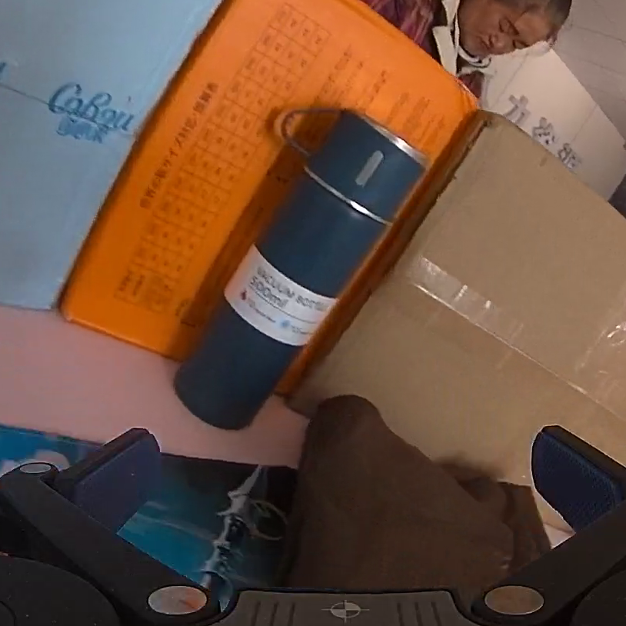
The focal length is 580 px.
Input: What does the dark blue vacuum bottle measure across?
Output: 6.2 cm
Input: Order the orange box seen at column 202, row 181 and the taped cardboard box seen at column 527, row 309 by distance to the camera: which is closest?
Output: the orange box
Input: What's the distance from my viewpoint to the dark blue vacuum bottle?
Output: 33.2 cm
